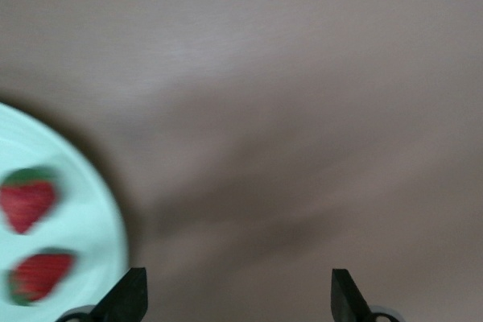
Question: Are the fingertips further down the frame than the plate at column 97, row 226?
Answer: Yes

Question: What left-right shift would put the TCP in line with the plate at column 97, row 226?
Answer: Left 10.2 cm

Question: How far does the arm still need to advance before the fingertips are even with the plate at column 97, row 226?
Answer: 5.0 cm

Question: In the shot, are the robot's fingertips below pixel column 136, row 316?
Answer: No

